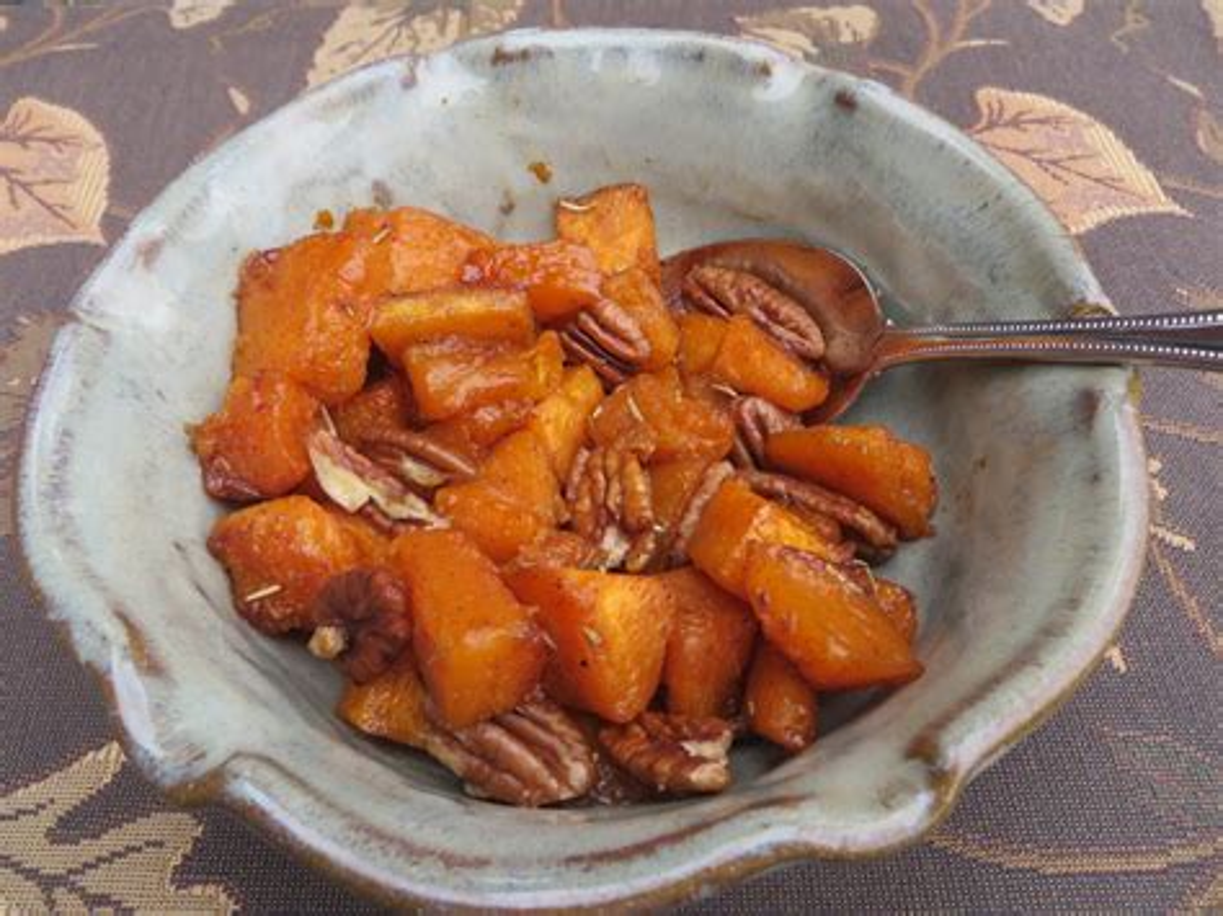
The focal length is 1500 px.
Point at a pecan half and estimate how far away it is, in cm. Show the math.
Location: (519, 757)
Edge pixels: (427, 749), (594, 759)
Apparent size = √((594 − 427)² + (759 − 749)²) = 167 px
True size ≈ 2.9 cm
Distance = focal length × true size ÷ apparent size = 1500 × 2.9 ÷ 167 = 26.0 cm
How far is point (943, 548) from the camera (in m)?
0.294
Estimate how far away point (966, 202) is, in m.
0.305
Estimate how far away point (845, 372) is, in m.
0.323
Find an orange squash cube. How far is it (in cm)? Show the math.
Location: (465, 628)
Edge pixels: (424, 530), (501, 710)
Apparent size = √((501 − 424)² + (710 − 530)²) = 196 px
True size ≈ 3.4 cm
Distance = focal length × true size ÷ apparent size = 1500 × 3.4 ÷ 196 = 26.0 cm
